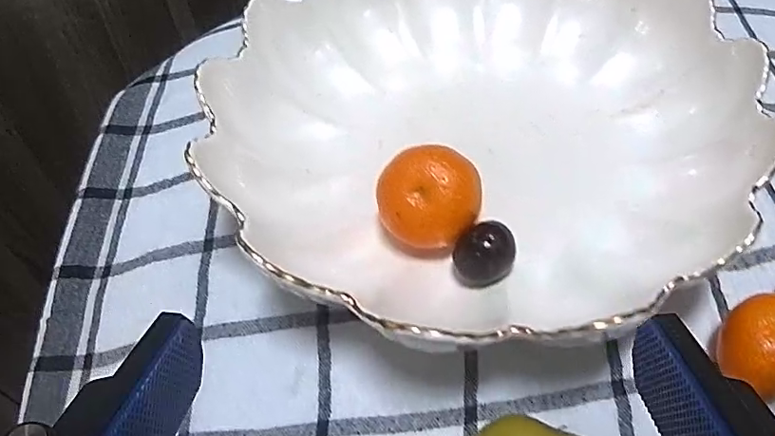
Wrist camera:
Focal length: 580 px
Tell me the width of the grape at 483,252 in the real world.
1.1 inches
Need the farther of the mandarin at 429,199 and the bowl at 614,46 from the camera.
the bowl
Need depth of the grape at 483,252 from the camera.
9.4 inches
